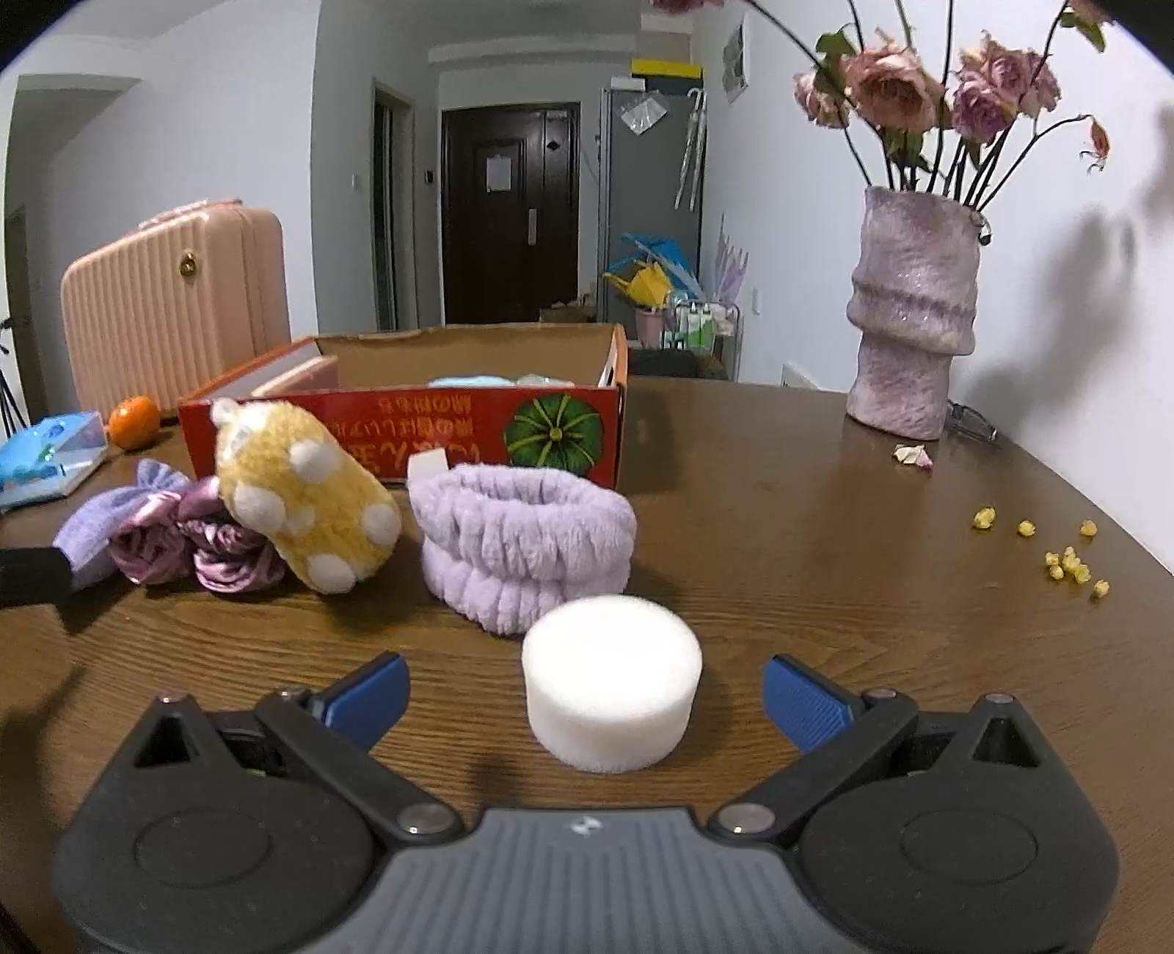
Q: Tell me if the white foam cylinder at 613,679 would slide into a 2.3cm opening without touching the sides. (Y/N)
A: N.
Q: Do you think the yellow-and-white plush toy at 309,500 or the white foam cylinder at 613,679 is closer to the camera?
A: white foam cylinder
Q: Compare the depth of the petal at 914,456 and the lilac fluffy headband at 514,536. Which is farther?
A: petal
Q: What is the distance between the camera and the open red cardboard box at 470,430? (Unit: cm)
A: 31.9
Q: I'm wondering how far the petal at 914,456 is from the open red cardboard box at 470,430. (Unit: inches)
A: 14.2
